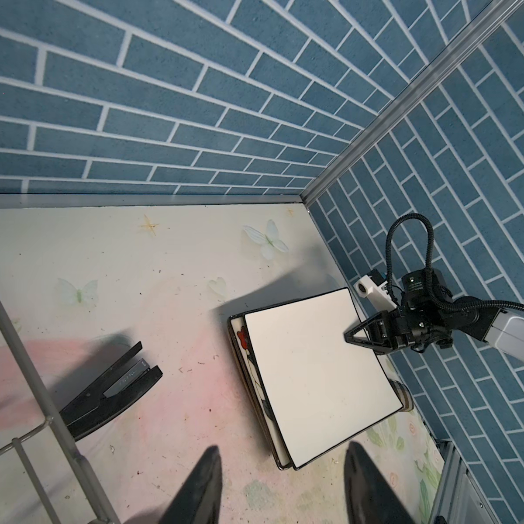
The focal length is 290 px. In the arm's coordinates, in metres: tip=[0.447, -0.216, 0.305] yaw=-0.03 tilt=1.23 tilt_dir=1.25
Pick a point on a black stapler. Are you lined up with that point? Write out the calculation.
Black stapler: pixel (122, 384)
Where the gripper would land, going straight down: (87, 497)
Error right in the picture ≈ -0.003 m
Error up in the picture ≈ 0.093 m
Picture right, in the arm's axes = (cos(yaw), sin(yaw)) = (cos(-0.03), sin(-0.03)) = (1.000, -0.030)
Picture up, in the arm's axes = (-sin(yaw), cos(yaw)) = (0.030, 1.000)
Move = error right × picture right + error up × picture up = -0.003 × (1.000, -0.030) + 0.093 × (0.030, 1.000) = (0.000, 0.093) m
Goal = tip + move = (0.447, -0.216) + (0.000, 0.093) = (0.447, -0.123) m
Length of the move = √(0.000² + 0.093²) = 0.093 m
Lined up (within 0.02 m)? 0.093 ≥ 0.02, so no
